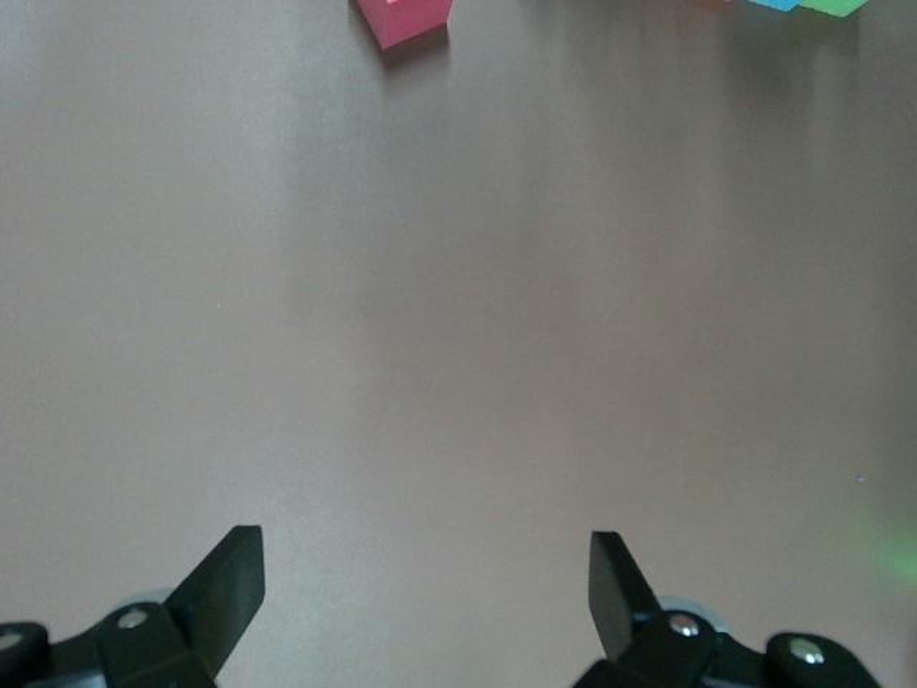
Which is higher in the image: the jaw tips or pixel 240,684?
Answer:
the jaw tips
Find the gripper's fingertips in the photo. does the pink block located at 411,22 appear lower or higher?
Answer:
higher
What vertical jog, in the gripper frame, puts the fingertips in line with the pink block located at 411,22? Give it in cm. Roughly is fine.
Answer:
up 29cm
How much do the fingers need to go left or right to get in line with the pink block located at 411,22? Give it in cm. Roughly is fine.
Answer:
left 3cm
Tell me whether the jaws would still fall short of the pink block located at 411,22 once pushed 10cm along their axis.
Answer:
yes
